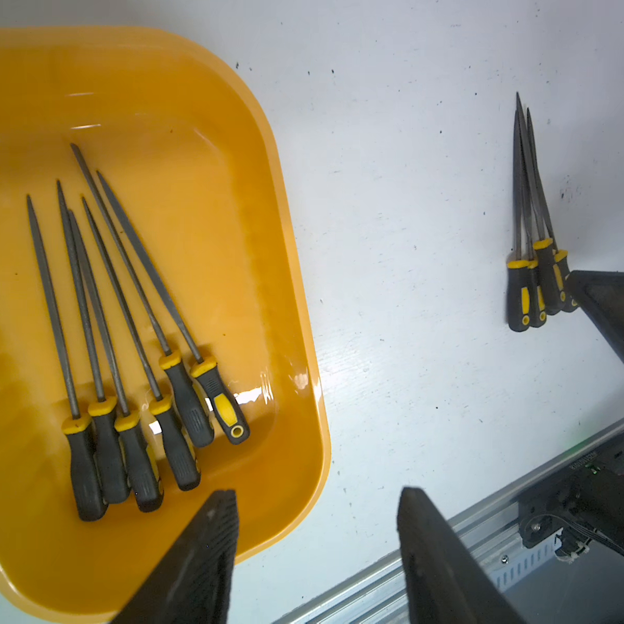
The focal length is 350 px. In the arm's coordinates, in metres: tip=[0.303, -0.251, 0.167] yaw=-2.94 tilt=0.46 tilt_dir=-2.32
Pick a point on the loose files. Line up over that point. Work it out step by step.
Loose files: pixel (530, 292)
Spot straight below the gripper: (233, 339)
Error right in the picture ≈ 0.266 m
Error up in the picture ≈ 0.015 m
Picture right, in the arm's axes = (cos(yaw), sin(yaw)) = (cos(-2.94), sin(-2.94)) = (-0.980, -0.200)
Picture up, in the arm's axes = (-sin(yaw), cos(yaw)) = (0.200, -0.980)
Move = error right * picture right + error up * picture up = 0.266 * (-0.980, -0.200) + 0.015 * (0.200, -0.980) = (-0.258, -0.068) m
Goal = tip + move = (0.303, -0.251) + (-0.258, -0.068) = (0.045, -0.319) m
Length of the move = sqrt((-0.258)^2 + (-0.068)^2) = 0.267 m
Lined up before moving (within 0.02 m)? 0.267 >= 0.02, so no
